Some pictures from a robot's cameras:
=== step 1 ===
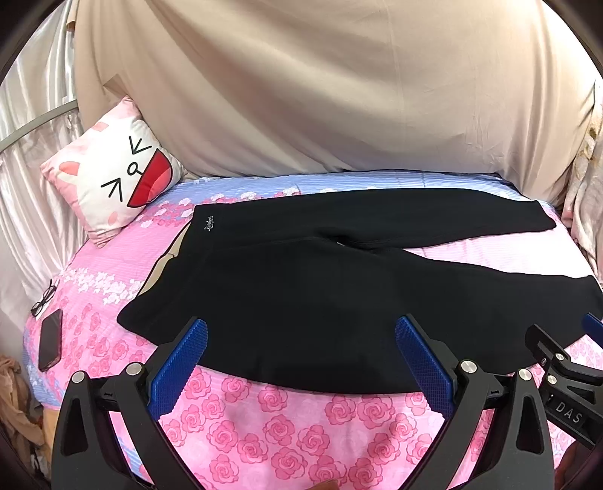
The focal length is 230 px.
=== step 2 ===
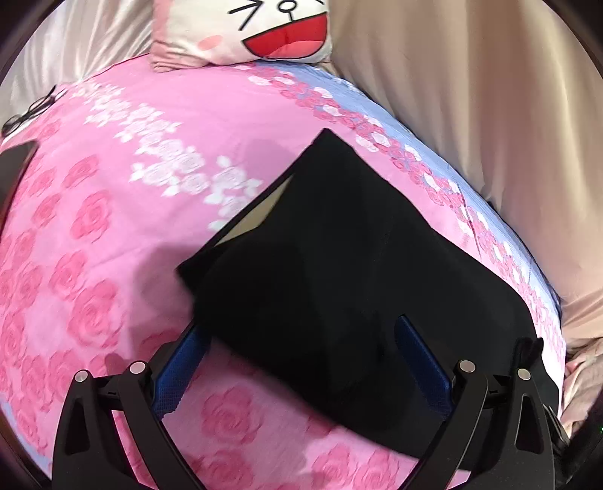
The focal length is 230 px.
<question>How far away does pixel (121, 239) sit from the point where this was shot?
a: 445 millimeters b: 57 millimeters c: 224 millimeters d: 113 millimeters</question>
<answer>d: 113 millimeters</answer>
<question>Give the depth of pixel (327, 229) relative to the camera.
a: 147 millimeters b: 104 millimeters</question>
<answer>a: 147 millimeters</answer>
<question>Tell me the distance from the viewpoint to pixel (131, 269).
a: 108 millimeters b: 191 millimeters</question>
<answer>a: 108 millimeters</answer>
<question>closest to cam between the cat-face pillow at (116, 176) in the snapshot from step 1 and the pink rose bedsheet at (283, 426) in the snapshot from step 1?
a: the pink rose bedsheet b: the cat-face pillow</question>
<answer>a: the pink rose bedsheet</answer>
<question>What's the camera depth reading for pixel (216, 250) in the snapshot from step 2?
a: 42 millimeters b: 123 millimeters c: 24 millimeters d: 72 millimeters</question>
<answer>b: 123 millimeters</answer>
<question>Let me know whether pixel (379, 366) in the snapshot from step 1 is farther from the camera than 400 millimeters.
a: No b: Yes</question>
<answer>a: No</answer>
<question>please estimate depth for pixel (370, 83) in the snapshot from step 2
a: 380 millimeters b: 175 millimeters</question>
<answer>a: 380 millimeters</answer>
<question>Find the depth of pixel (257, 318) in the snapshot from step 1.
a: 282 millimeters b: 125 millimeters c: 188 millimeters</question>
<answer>a: 282 millimeters</answer>
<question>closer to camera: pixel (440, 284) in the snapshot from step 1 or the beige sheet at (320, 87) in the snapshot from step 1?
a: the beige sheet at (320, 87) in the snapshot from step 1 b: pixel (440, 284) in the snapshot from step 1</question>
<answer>b: pixel (440, 284) in the snapshot from step 1</answer>
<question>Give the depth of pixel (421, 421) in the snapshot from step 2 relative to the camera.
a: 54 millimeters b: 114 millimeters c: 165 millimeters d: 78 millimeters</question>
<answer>b: 114 millimeters</answer>
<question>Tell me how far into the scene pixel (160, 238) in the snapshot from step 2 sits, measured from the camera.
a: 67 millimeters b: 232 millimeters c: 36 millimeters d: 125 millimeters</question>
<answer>d: 125 millimeters</answer>
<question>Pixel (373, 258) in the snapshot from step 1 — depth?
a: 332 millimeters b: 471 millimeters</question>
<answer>a: 332 millimeters</answer>
